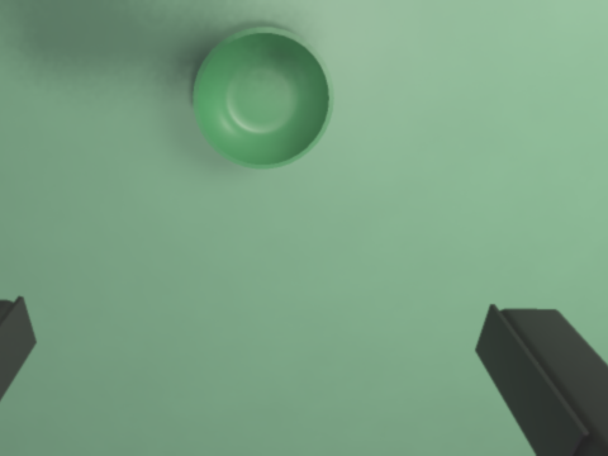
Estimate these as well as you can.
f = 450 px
**Question:** How long is a straight line from the fingertips to the bowl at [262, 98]?
**Answer:** It's 0.219 m.

**Question:** How much more forward travel do the fingers need to be level with the spot at [84, 23]?
**Answer:** The spot at [84, 23]: 0.220 m.

**Question:** What vertical offset, in the gripper frame, lies between the spot at [84, 23] and the gripper's approach axis?
**Answer:** That's 0.044 m up, gripper frame.

**Question:** How far is the spot at [248, 299] from where the fingertips are?
**Answer:** approx 0.285 m

**Question:** Please say if the spot at [84, 23] is on the left or right of the tool.
**Answer:** Going by the photo, left.

